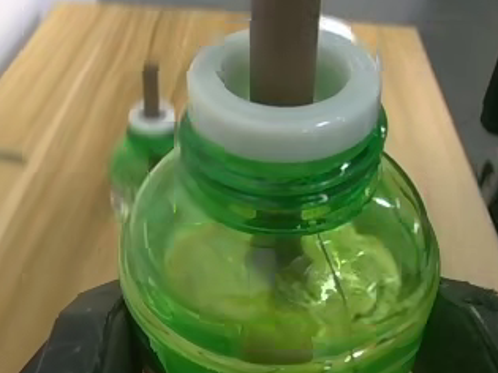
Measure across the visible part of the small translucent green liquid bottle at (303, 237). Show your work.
Actual span ≈ 4.0 cm
Edges: (124, 287), (423, 205)
Apparent span = √((423 − 124)² + (287 − 205)²) = 310 px
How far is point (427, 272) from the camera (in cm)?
8.0
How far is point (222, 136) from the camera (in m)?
0.066
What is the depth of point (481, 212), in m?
0.310
